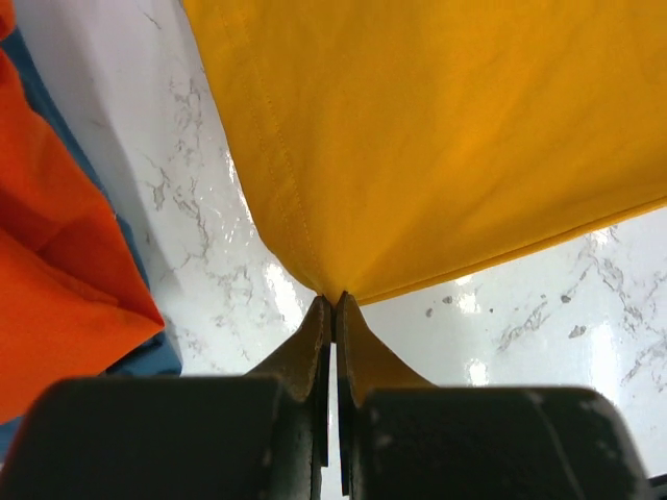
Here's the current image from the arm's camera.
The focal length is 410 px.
Tell me which of the surface at column 19, row 419 and the surface at column 296, row 402 sits nearer to the lens. The surface at column 296, row 402.
Tell me the distance from the viewpoint to the surface at column 324, row 179. 17.2 cm.
How much farther off is the surface at column 214, row 79 than the surface at column 581, row 414? 13.7 cm.
Which of the surface at column 556, row 361 or the surface at column 145, row 208 is the shorter distance from the camera? The surface at column 145, row 208.
Distance, the surface at column 324, row 179 to the surface at column 214, row 79? 6.2 cm.
